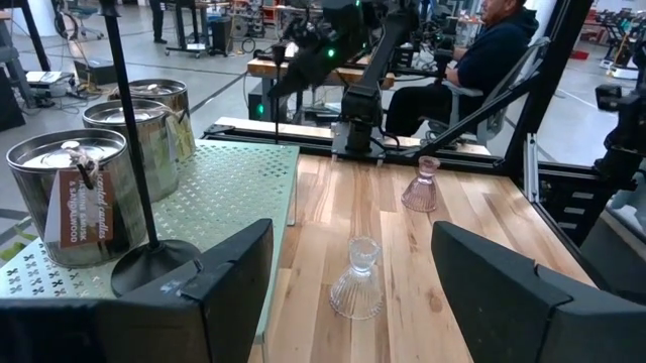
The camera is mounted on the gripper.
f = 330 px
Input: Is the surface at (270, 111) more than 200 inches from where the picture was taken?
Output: No.
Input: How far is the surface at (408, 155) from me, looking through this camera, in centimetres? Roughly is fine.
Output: 90 centimetres.
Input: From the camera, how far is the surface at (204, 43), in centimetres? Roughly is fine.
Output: 453 centimetres.
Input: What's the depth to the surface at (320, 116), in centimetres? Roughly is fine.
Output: 268 centimetres.
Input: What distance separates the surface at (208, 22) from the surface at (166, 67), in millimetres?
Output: 865 millimetres.
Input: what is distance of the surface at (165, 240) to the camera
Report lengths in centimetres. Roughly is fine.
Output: 29 centimetres.
